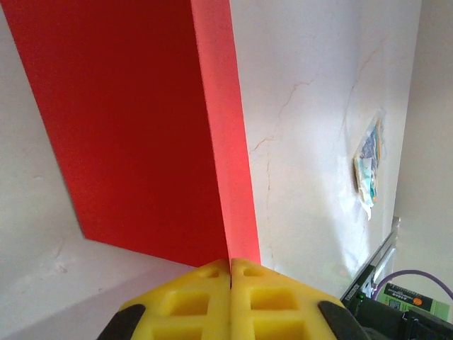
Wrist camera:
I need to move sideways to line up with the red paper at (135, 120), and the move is 3 centimeters to the left.
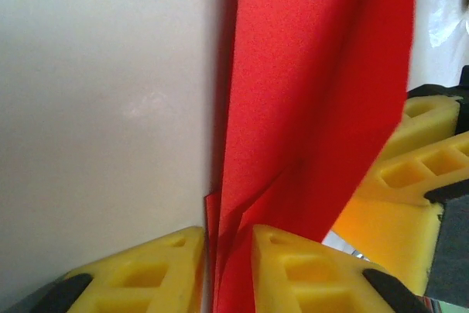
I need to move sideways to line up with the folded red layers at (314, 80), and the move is 3 centimeters to the right.
